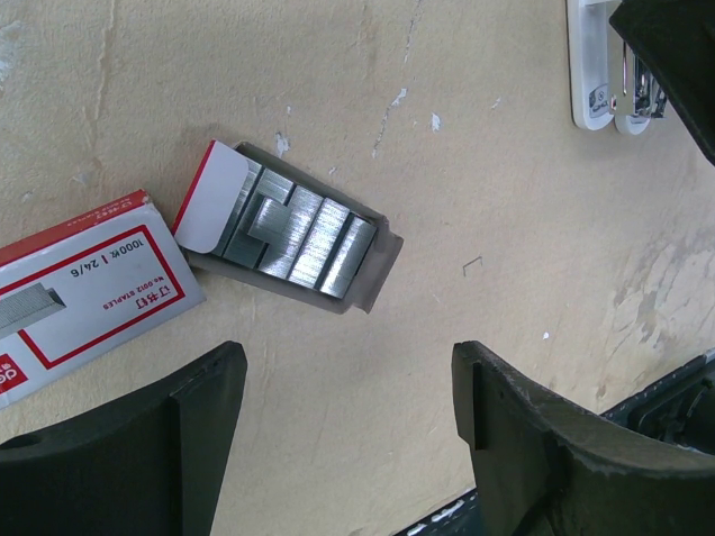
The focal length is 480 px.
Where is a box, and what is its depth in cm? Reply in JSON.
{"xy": [9, 319], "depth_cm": 13.0}
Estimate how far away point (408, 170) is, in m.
0.21
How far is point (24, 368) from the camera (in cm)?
13.5
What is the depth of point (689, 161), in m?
0.34
